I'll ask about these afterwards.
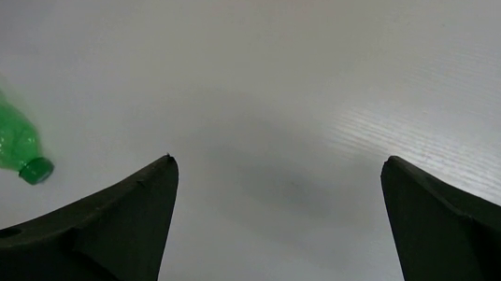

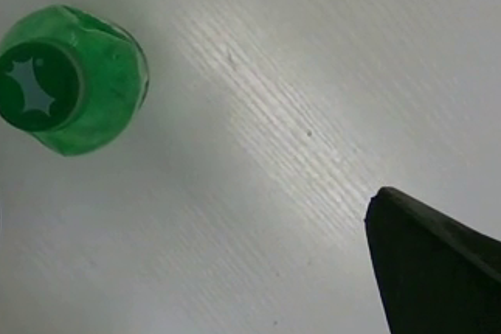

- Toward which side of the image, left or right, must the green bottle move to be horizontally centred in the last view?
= right
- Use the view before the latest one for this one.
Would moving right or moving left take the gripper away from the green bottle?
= right
